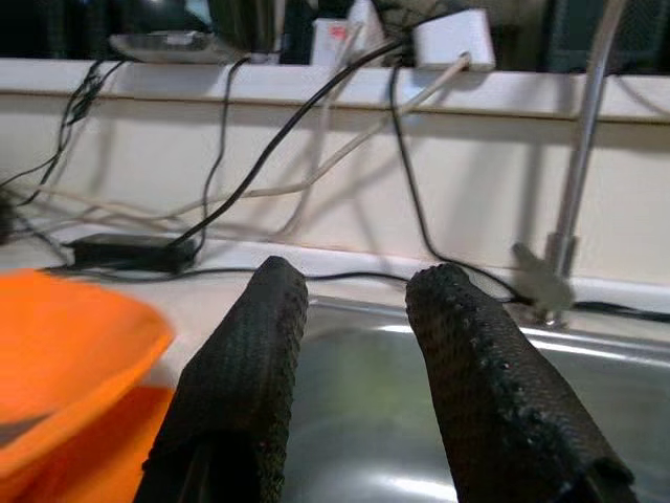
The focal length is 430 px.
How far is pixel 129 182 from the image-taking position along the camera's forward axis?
1.788ft

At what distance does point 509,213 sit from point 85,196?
52.9 cm

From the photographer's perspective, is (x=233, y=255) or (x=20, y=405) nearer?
(x=20, y=405)

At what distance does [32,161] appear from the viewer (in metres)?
0.570

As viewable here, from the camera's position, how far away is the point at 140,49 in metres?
0.444

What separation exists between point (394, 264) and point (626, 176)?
257 mm

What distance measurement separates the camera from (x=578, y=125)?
37.2cm

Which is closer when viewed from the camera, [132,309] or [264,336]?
[264,336]

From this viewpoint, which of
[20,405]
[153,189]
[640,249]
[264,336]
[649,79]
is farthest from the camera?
[153,189]

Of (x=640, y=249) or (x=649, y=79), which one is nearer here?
(x=649, y=79)

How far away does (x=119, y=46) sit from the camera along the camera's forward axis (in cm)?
44.6

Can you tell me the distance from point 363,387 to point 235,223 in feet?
0.870

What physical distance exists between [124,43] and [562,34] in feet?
1.627

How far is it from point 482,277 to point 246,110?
332 millimetres

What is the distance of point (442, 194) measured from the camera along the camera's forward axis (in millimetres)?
470

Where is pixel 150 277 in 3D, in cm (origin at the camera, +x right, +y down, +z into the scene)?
(-21.3, 3.5, 48.0)

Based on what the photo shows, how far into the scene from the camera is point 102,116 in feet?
1.774

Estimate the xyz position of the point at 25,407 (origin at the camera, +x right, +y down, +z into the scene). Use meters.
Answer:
(-0.157, 0.081, 0.211)

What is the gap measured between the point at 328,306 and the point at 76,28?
535mm

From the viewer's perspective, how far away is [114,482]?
0.174 metres

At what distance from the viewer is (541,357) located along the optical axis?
0.067 meters

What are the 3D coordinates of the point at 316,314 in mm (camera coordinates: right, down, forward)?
(-18, 66, 404)

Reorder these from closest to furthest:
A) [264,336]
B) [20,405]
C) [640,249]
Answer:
[264,336]
[20,405]
[640,249]
